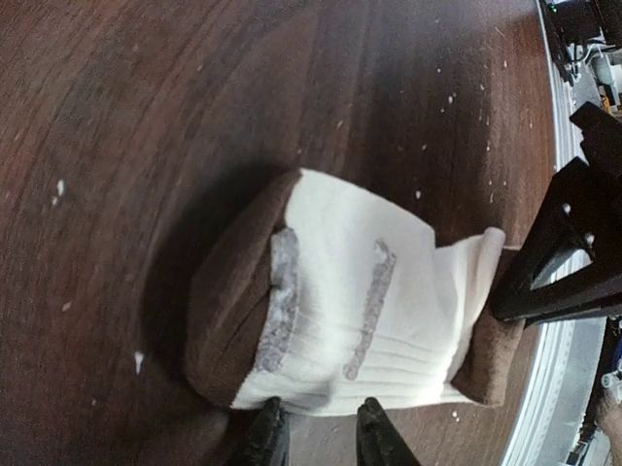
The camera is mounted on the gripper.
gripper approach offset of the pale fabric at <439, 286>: 4.4 cm.
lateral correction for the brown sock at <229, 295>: Left.
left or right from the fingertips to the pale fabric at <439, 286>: Right.
